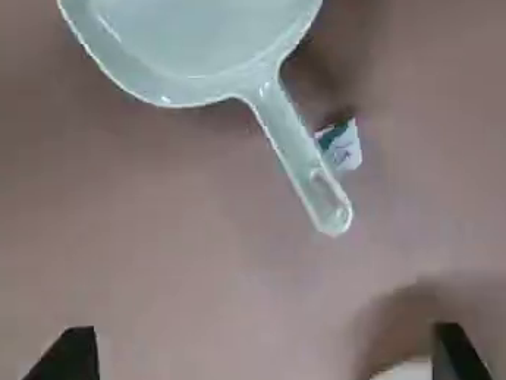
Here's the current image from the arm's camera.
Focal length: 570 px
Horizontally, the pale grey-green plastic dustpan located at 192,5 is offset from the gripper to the left.
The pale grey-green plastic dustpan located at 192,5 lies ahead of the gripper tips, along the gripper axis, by 34 centimetres.
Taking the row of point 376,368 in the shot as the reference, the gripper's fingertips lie above it.
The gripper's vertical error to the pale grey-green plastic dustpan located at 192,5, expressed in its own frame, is 12 centimetres up.
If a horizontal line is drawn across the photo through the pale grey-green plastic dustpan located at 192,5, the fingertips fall below it.
